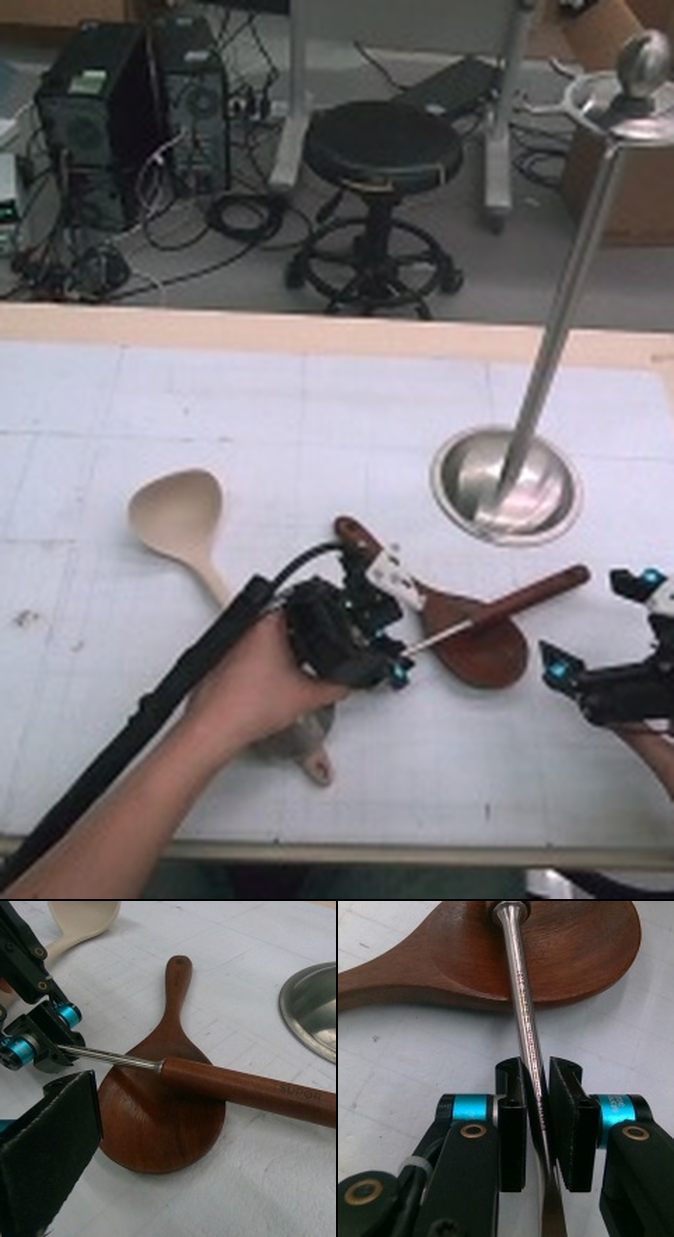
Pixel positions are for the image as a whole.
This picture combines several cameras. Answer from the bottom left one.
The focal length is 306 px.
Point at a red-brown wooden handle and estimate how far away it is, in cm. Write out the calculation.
Position in the image: (279, 1093)
Edge pixels: (272, 1111), (280, 1081)
Span in the image = sqrt((280 - 272)^2 + (1111 - 1081)^2) = 31 px
True span ≈ 1.6 cm
Distance = focal length * true span / span in the image = 306 * 1.6 / 31 = 15.8 cm
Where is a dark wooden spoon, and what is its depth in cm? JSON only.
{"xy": [153, 1111], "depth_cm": 16.9}
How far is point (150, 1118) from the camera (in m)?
0.166
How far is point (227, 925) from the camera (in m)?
0.359
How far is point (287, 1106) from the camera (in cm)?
15.5
